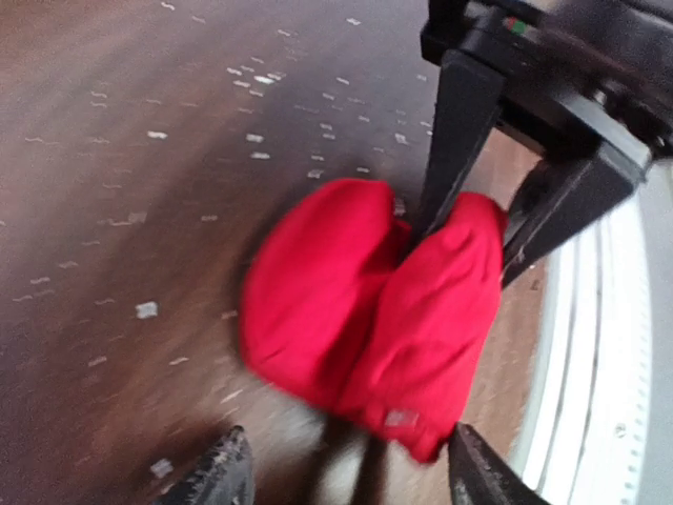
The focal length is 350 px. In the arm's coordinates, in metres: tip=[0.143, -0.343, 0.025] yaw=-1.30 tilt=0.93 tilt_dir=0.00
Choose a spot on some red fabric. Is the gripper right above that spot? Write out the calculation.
Red fabric: pixel (374, 339)
Where the gripper would land: (329, 439)
Gap right in the image: about 0.003 m
Gap up in the image: about 0.028 m
Image right, in the arm's axes = (cos(yaw), sin(yaw)) = (cos(-1.30), sin(-1.30)) = (0.267, -0.964)
Image up, in the arm's axes = (-sin(yaw), cos(yaw)) = (0.964, 0.267)
Move = gap right * image right + gap up * image up = 0.003 * (0.267, -0.964) + 0.028 * (0.964, 0.267) = (0.028, 0.005) m
New position = tip + move = (0.143, -0.343) + (0.028, 0.005) = (0.171, -0.338) m
Distance to move = sqrt(0.028^2 + 0.005^2) = 0.028 m
Lined up (within 0.02 m)? 0.028 >= 0.02, so no
